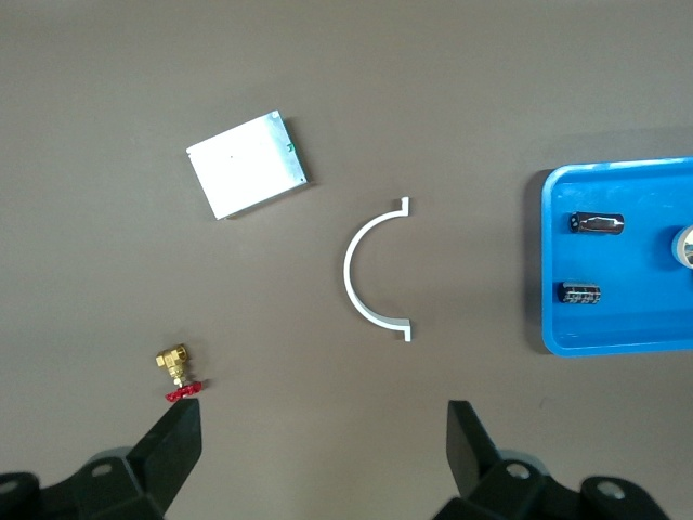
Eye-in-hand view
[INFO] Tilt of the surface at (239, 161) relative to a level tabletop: 1 deg
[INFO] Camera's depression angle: 83 deg
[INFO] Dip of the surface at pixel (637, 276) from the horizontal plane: 1 deg
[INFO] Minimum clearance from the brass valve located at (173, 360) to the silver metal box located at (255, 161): 19.9 cm
